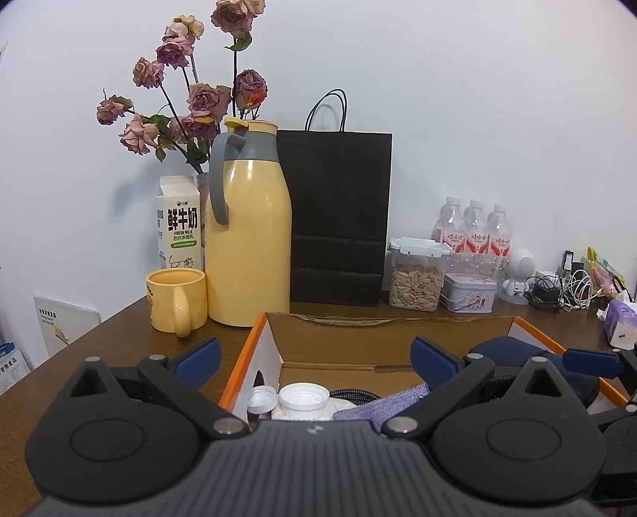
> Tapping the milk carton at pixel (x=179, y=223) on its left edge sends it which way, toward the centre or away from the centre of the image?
toward the centre
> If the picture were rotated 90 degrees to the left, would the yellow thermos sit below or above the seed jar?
below
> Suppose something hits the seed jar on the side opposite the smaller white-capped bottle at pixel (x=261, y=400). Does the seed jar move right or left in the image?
left
